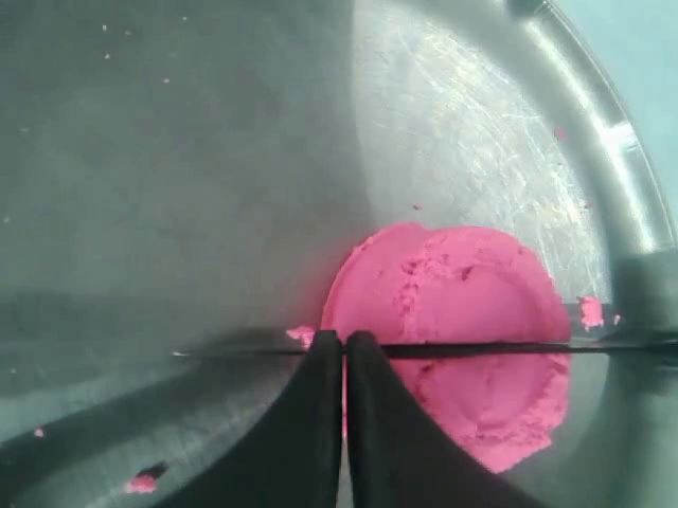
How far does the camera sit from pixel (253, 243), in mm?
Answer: The camera is 139 millimetres from pixel (253, 243).
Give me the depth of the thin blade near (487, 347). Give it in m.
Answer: Around 0.134 metres.
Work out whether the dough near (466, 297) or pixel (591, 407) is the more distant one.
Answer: My answer is pixel (591, 407).
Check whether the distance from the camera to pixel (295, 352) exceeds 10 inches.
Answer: no
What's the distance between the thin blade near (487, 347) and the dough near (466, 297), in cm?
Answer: I get 1.4 centimetres.
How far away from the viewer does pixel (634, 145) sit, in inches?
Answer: 8.4 inches, roughly.
